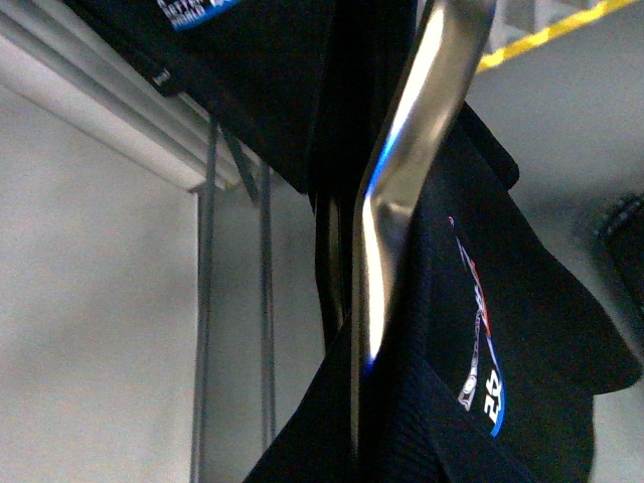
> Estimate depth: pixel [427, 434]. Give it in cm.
6.3 cm
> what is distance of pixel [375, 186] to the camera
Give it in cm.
8.0 cm
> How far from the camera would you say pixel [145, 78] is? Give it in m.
0.721 m
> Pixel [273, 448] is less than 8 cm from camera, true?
yes
